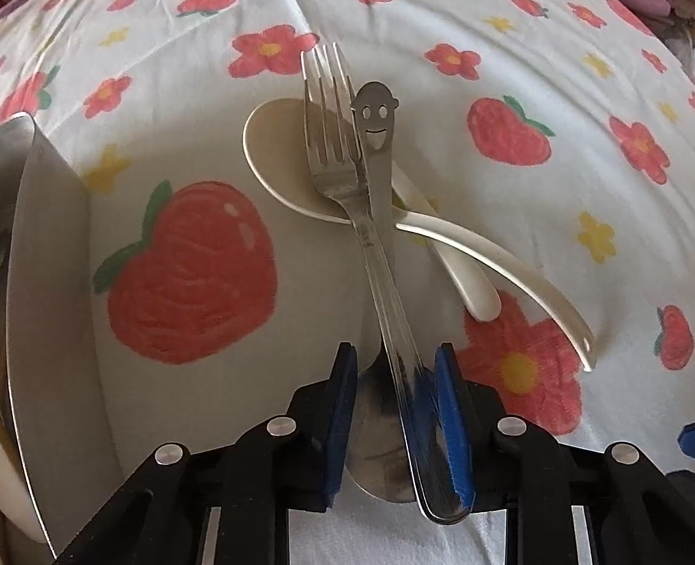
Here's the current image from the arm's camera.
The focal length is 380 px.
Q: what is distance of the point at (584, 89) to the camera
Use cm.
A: Depth: 19.3 centimeters.
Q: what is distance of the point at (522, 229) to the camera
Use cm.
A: Depth: 15.4 centimeters.
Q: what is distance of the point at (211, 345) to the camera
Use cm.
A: Depth: 13.4 centimeters.
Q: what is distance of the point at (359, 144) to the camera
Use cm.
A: Depth: 14.3 centimeters.
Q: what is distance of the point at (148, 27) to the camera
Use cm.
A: Depth: 20.2 centimeters.
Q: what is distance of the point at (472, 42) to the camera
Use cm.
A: Depth: 20.0 centimeters.
